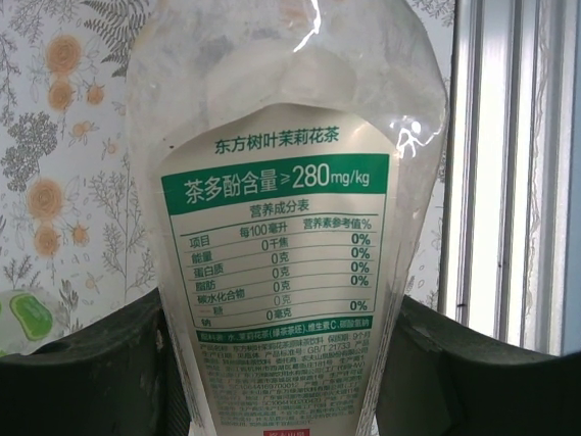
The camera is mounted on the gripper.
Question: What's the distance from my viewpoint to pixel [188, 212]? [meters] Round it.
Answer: ~0.07 meters

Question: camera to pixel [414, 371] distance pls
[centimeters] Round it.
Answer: ~8 centimeters

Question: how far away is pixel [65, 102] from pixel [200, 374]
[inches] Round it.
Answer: ~16 inches

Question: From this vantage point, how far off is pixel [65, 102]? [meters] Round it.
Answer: ~0.39 meters

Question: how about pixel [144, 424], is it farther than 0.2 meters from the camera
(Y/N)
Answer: N

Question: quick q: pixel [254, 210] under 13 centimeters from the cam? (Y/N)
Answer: Y

